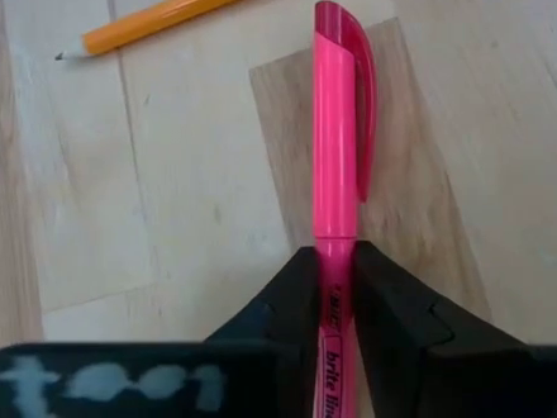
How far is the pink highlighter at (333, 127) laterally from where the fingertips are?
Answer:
Left 0.4 cm.
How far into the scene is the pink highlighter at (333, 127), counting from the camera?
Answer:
8.8 cm.
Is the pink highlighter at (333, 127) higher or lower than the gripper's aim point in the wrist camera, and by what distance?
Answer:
Up 3.9 cm.
